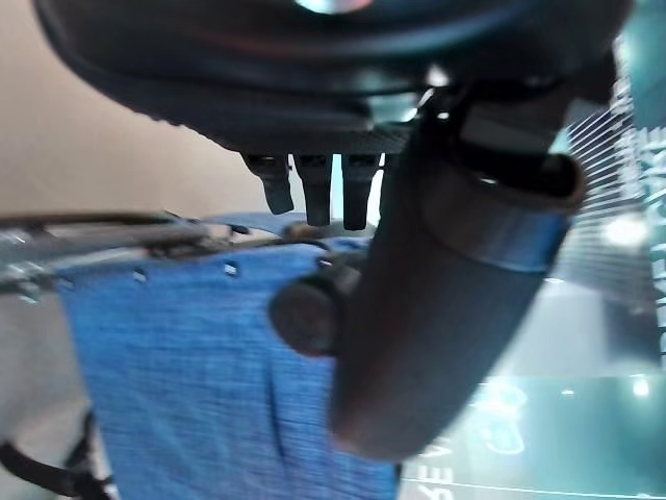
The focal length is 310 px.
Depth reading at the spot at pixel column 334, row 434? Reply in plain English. 8.8 centimeters.
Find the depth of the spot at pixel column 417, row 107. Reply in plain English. About 5.6 centimeters from the camera.
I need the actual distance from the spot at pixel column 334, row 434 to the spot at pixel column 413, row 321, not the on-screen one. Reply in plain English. ~4.6 centimeters
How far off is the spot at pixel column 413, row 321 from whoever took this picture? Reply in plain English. Somewhere near 6.5 centimeters.
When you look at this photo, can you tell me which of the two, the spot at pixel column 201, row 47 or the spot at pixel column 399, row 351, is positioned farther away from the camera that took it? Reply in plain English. the spot at pixel column 399, row 351
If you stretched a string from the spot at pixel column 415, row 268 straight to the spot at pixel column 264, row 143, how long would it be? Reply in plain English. About 4.4 centimeters, straight-line.
